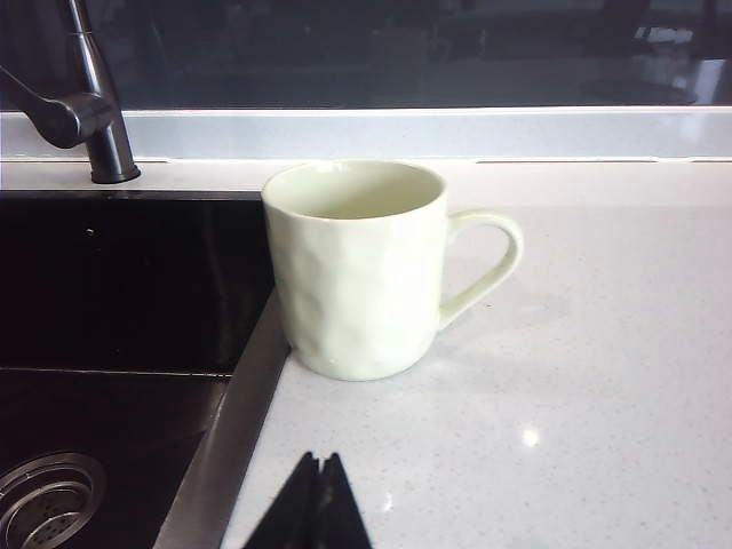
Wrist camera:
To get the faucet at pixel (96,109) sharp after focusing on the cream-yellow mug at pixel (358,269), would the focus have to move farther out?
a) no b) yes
b)

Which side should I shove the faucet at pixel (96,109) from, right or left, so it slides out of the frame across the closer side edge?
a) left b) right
b)

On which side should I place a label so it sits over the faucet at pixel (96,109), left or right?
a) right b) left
b)

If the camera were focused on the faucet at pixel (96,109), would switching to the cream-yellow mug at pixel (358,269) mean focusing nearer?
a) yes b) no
a)

